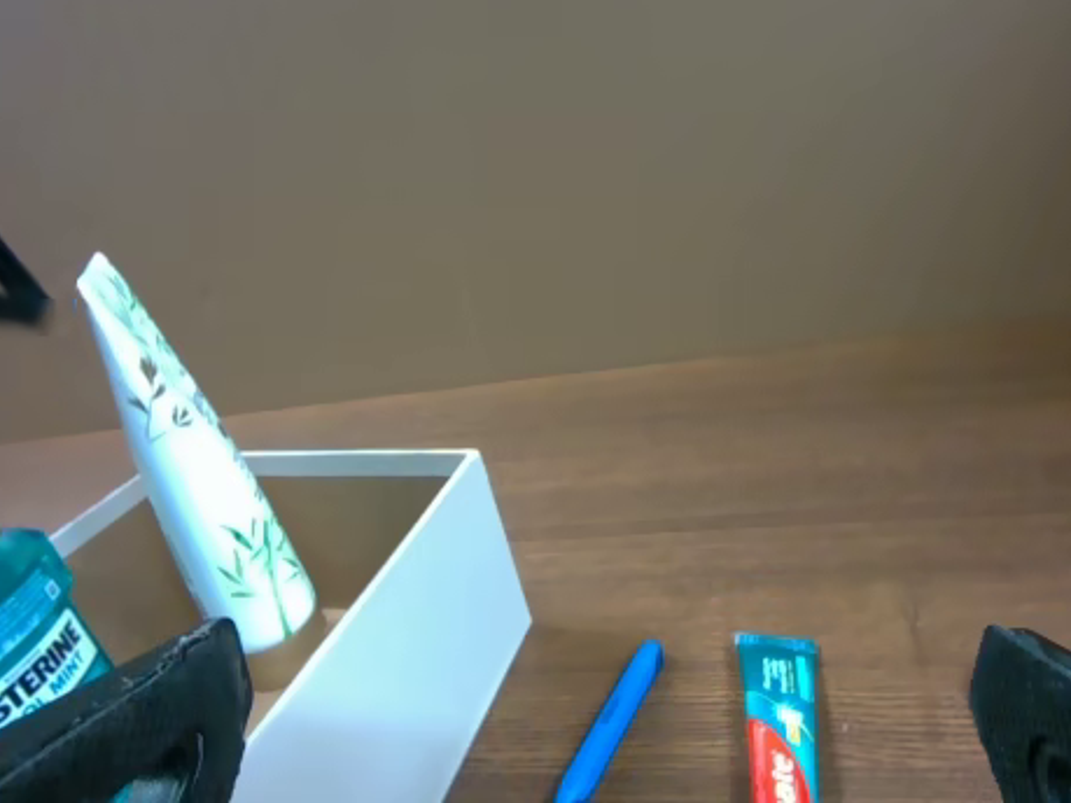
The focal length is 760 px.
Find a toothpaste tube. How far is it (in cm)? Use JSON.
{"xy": [780, 659], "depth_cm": 31.7}
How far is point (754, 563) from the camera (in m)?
0.39
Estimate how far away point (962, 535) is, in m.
0.38
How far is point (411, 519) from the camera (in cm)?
35.8
